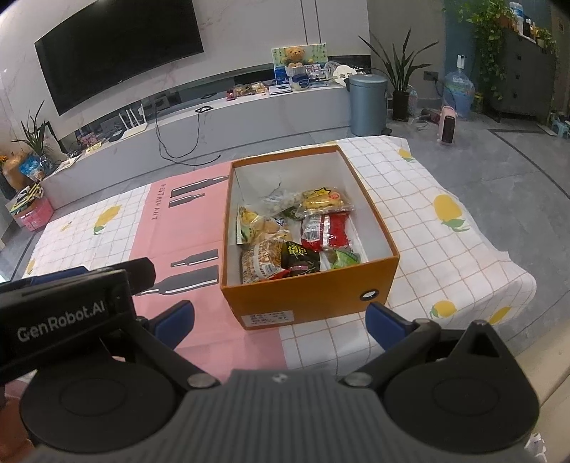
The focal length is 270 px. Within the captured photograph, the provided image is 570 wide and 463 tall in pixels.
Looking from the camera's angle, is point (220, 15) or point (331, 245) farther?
point (220, 15)

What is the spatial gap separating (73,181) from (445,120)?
2.56 meters

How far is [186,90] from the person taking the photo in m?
1.56

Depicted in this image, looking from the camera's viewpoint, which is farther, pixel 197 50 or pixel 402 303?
pixel 197 50

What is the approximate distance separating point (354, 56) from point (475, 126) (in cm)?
110.7

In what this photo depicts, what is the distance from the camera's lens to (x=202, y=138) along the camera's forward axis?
155.8 centimetres

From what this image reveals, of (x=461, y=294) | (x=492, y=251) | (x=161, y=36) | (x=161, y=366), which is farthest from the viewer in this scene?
(x=161, y=36)

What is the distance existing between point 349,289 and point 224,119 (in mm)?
1498

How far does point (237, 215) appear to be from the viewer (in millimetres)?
463

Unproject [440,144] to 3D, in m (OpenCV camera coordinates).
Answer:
(1.009, -0.610, 1.411)

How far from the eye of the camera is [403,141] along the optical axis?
769 mm

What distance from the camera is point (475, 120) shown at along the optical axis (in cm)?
166.3

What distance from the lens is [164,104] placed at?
1.56 metres

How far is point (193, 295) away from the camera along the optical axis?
16.73 inches

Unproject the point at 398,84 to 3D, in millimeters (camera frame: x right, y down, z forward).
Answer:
(833, -1114, 1547)

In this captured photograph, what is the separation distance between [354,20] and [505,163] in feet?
4.55

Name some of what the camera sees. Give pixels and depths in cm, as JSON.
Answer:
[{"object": "yellow pack", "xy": [320, 201], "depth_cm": 47.2}, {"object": "dark pack", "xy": [299, 261], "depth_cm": 42.1}, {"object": "nut bag", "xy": [259, 265], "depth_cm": 39.5}, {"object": "red pack", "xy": [326, 229], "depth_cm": 44.2}, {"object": "cloth", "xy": [427, 221], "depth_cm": 46.1}, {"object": "pale bun bag", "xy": [259, 228], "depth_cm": 45.8}]

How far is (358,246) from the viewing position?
44.8 centimetres
